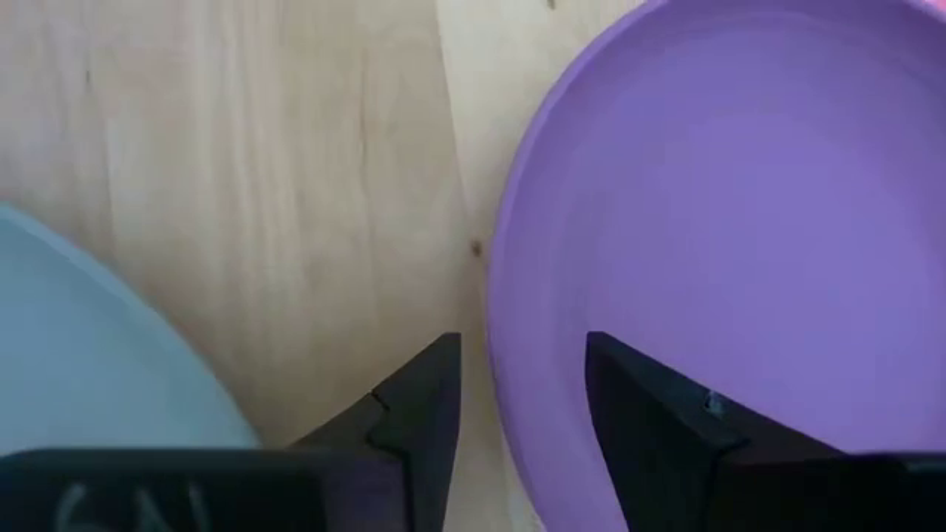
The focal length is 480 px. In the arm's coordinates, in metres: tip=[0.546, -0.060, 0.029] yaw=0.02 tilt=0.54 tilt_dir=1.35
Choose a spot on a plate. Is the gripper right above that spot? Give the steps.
Plate: at (739, 194)
Where the gripper would land: (511, 350)
Offset right in the picture ~ 0.070 m
Offset up in the picture ~ 0.045 m
Picture right, in the arm's axes = (cos(yaw), sin(yaw)) = (cos(0.02), sin(0.02)) = (1.000, 0.020)
Picture up, in the arm's axes = (-sin(yaw), cos(yaw)) = (-0.020, 1.000)
Move = offset right * picture right + offset up * picture up = 0.070 * (1.000, 0.020) + 0.045 * (-0.020, 1.000) = (0.069, 0.046) m
Target = tip + move = (0.546, -0.060) + (0.069, 0.046) = (0.615, -0.014) m
Length of the move = sqrt(0.069**2 + 0.046**2) = 0.083 m
Lined up (within 0.02 m)? 0.083 >= 0.02, so no
